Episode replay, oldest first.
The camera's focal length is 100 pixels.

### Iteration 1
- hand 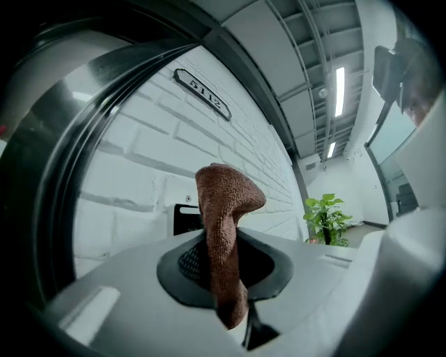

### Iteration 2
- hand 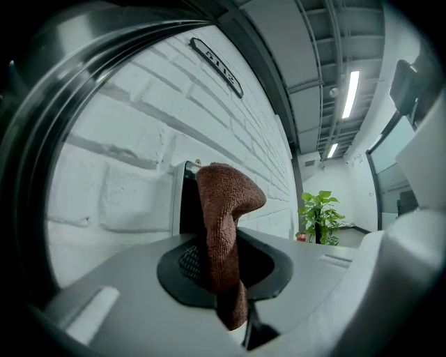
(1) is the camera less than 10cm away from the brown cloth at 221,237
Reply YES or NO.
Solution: YES.
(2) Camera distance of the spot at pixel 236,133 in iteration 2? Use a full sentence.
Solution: Looking through the camera, the spot at pixel 236,133 in iteration 2 is about 25.5cm away.
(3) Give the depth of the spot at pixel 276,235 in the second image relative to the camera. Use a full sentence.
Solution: Along the camera's viewing axis, the spot at pixel 276,235 in the second image is 43.6cm out.
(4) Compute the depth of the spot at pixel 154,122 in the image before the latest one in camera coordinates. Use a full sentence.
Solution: The camera is separated from the spot at pixel 154,122 in the image before the latest one by 15.4cm.
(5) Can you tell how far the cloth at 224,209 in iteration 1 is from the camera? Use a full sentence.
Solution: The cloth at 224,209 in iteration 1 sits 8.2cm from the camera.
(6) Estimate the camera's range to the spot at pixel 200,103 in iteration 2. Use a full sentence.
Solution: The spot at pixel 200,103 in iteration 2 sits 16.6cm from the camera.
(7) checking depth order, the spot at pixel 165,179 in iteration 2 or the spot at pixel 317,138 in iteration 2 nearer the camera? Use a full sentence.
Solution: Out of the spot at pixel 165,179 in iteration 2 and the spot at pixel 317,138 in iteration 2, closest to the camera is the spot at pixel 165,179 in iteration 2.
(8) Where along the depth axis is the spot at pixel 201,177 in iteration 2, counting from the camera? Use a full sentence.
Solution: From where the picture was taken, the spot at pixel 201,177 in iteration 2 is about 9.8cm away.
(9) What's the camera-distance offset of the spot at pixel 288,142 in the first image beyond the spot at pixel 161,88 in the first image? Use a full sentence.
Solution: Seen from the camera, the spot at pixel 288,142 in the first image lies further off than the spot at pixel 161,88 in the first image by about 265.7cm.
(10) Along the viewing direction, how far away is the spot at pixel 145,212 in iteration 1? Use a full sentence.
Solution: The depth at the spot at pixel 145,212 in iteration 1 is 11.1cm.
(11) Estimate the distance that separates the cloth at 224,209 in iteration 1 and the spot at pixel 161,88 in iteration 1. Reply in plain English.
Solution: Straight-line distance, the cloth at 224,209 in iteration 1 to the spot at pixel 161,88 in iteration 1: 29.4cm.
